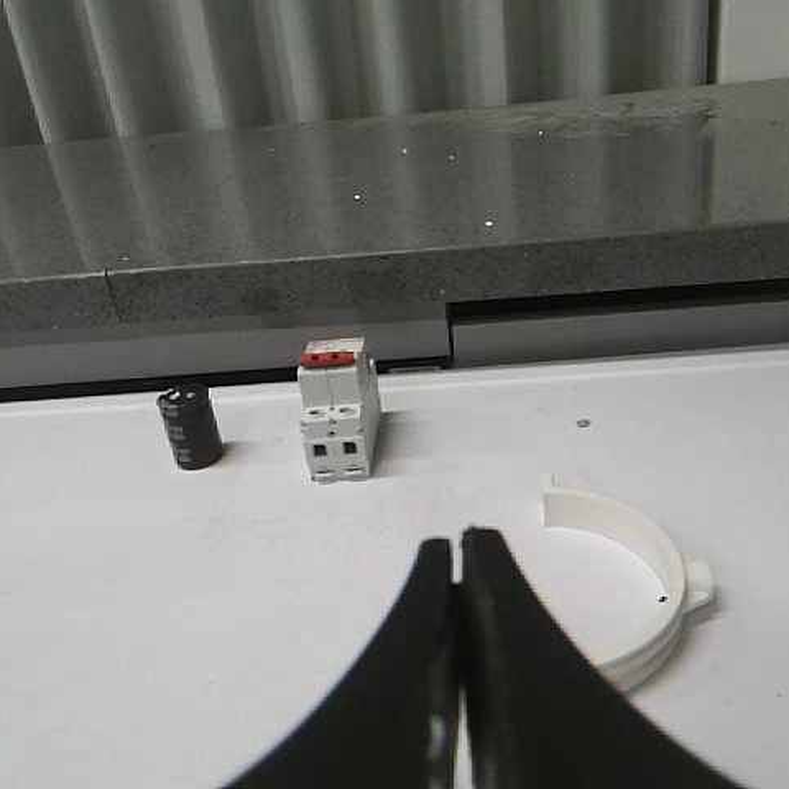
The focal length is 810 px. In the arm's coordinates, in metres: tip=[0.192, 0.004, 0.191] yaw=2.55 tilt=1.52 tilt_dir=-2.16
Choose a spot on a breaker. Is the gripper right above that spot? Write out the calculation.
Breaker: pixel (336, 370)
Where the gripper would land: below the picture
Gap right in the picture ≈ -0.081 m
Gap up in the picture ≈ 0.331 m
Picture right, in the arm's axes = (cos(yaw), sin(yaw)) = (cos(2.55), sin(2.55)) = (-0.830, 0.558)
Picture up, in the arm's axes = (-sin(yaw), cos(yaw)) = (-0.558, -0.830)
Move = gap right × picture right + gap up × picture up = -0.081 × (-0.830, 0.558) + 0.331 × (-0.558, -0.830) = (-0.117, -0.320) m
Goal = tip + move = (0.192, 0.004) + (-0.117, -0.320) = (0.075, -0.316) m
Length of the move = √((-0.117)² + (-0.320)²) = 0.341 m
Lined up (within 0.02 m)? 0.341 ≥ 0.02, so no
